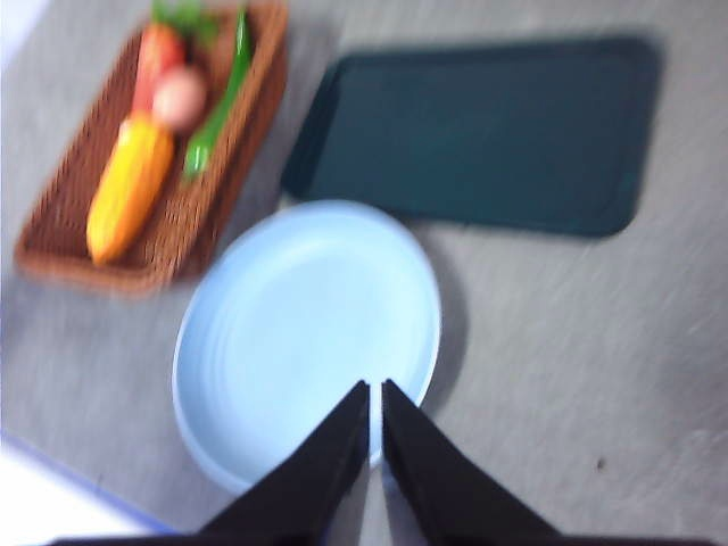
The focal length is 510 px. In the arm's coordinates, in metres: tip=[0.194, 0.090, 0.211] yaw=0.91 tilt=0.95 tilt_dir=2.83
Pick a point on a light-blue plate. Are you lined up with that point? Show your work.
Light-blue plate: pixel (320, 302)
Where the gripper would land if lowered vertically: (524, 484)
Gap right in the image ≈ -0.127 m
Gap up in the image ≈ 0.126 m
Image right, in the arm's axes = (cos(yaw), sin(yaw)) = (cos(0.91), sin(0.91)) = (0.614, 0.790)
Image up, in the arm's axes = (-sin(yaw), cos(yaw)) = (-0.790, 0.614)
Move = gap right × image right + gap up × image up = -0.127 × (0.614, 0.790) + 0.126 × (-0.790, 0.614) = (-0.178, -0.023) m
New position = tip + move = (0.194, 0.090) + (-0.178, -0.023) = (0.016, 0.067) m
Distance to move = √((-0.178)² + (-0.023)²) = 0.179 m
Lined up (within 0.02 m)? 0.179 ≥ 0.02, so no
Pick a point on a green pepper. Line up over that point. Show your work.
Green pepper: pixel (203, 141)
Where the gripper would land if lowered vertically: (524, 484)
Gap right in the image ≈ -0.217 m
Gap up in the image ≈ 0.268 m
Image right, in the arm's axes = (cos(yaw), sin(yaw)) = (cos(0.91), sin(0.91)) = (0.614, 0.790)
Image up, in the arm's axes = (-sin(yaw), cos(yaw)) = (-0.790, 0.614)
Move = gap right × image right + gap up × image up = -0.217 × (0.614, 0.790) + 0.268 × (-0.790, 0.614) = (-0.345, -0.007) m
New position = tip + move = (0.194, 0.090) + (-0.345, -0.007) = (-0.151, 0.083) m
Distance to move = √((-0.345)² + (-0.007)²) = 0.345 m
Lined up before the move (within 0.02 m)? 0.345 ≥ 0.02, so no
